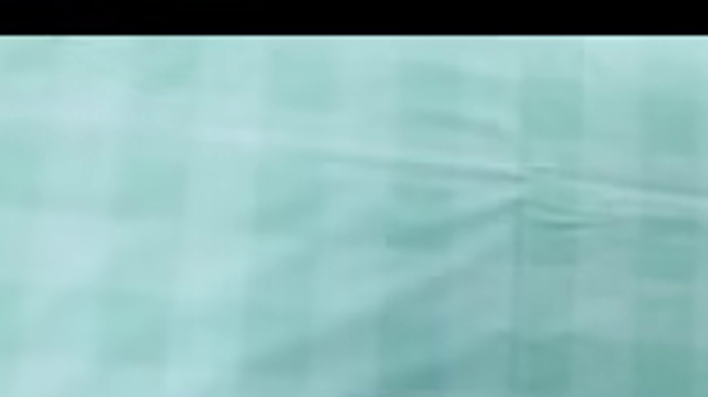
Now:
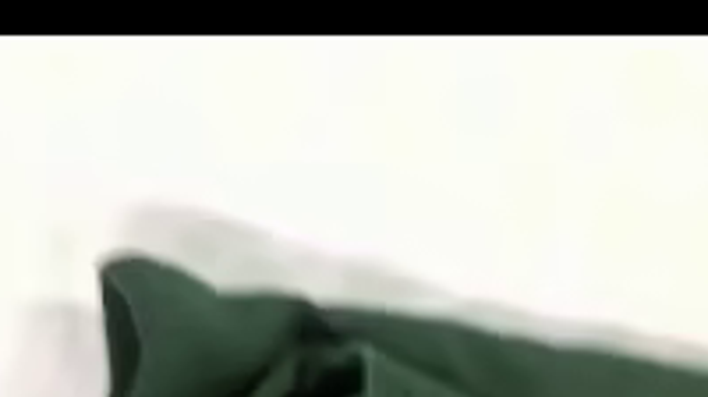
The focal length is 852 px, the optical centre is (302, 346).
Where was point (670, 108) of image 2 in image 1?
out of view
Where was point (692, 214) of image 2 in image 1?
out of view
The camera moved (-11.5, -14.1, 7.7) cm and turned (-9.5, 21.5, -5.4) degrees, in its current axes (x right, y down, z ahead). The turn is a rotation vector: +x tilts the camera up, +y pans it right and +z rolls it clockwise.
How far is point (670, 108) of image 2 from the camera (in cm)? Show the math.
Match in image 1: out of view, so can't triangulate
Depth by eye ≈ 45.2 cm
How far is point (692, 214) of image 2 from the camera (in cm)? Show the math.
Match in image 1: out of view, so can't triangulate
Depth by eye ≈ 47.6 cm
